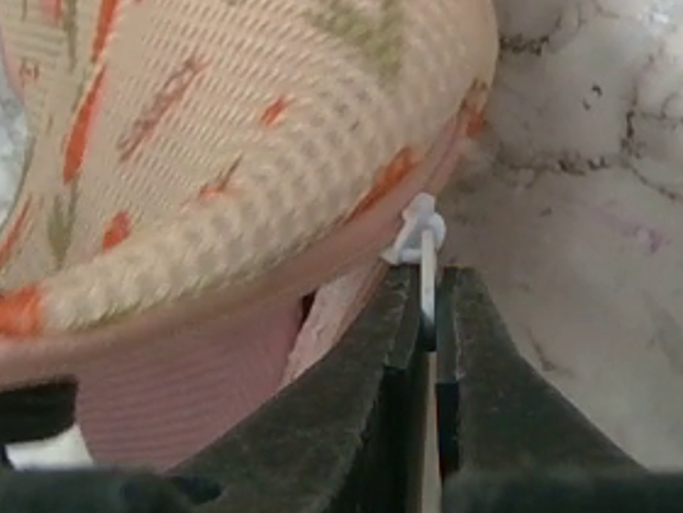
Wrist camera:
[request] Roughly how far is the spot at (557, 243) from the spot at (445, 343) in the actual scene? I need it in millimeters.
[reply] The segment joining the spot at (557, 243) and the spot at (445, 343) has a length of 139mm.
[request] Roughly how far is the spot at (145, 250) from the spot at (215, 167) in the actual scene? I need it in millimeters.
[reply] The segment joining the spot at (145, 250) and the spot at (215, 167) has a length of 28mm.
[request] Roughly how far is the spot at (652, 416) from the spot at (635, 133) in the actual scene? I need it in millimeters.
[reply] The segment joining the spot at (652, 416) and the spot at (635, 133) has a length of 63mm.
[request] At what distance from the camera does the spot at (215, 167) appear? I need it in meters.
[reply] Looking through the camera, the spot at (215, 167) is about 0.154m away.
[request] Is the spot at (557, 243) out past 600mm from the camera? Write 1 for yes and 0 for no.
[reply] 0
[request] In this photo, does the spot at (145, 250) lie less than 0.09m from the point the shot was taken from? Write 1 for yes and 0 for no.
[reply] 0
